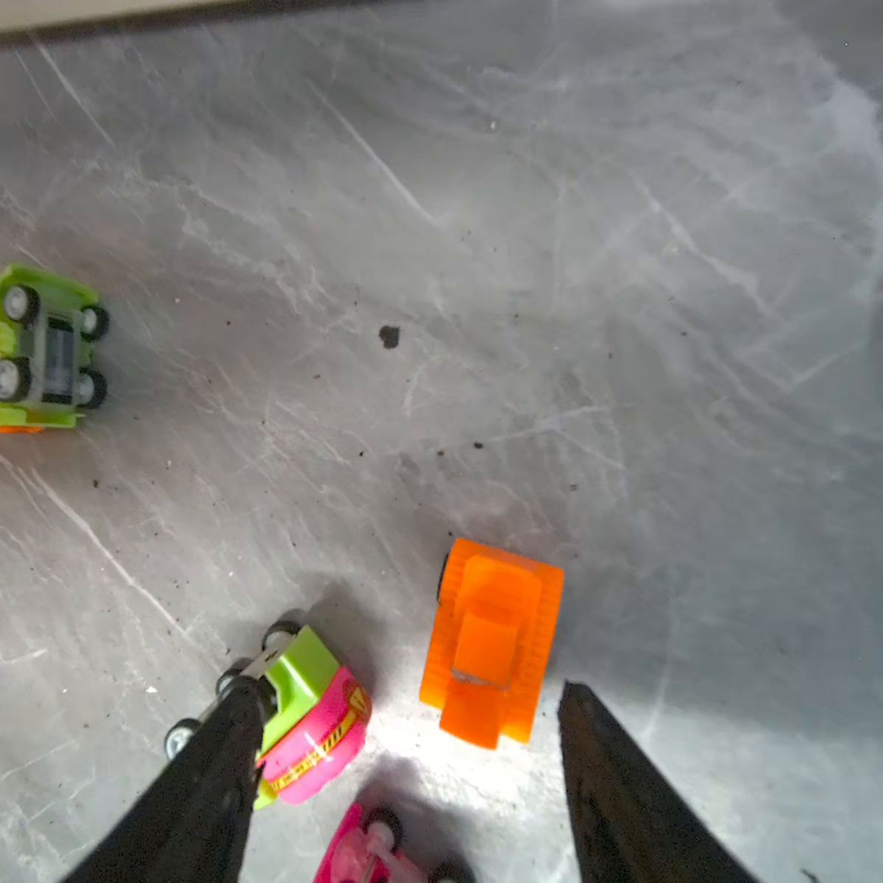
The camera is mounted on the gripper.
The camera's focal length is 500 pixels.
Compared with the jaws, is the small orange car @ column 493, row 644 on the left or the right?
Right
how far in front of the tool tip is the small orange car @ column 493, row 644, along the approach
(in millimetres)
About 15 mm
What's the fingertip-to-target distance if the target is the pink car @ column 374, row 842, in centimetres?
About 6.6 cm
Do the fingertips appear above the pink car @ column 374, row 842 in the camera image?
Yes
